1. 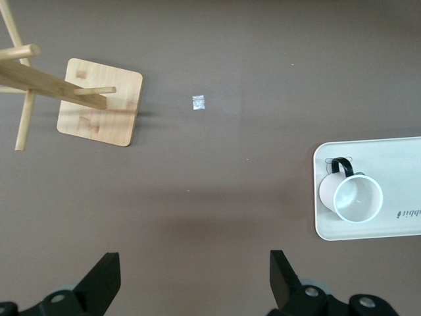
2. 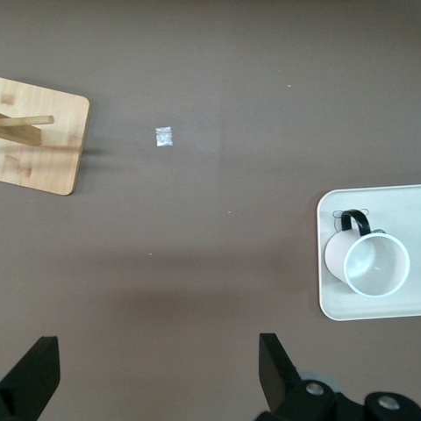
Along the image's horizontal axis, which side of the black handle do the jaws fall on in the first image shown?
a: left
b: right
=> a
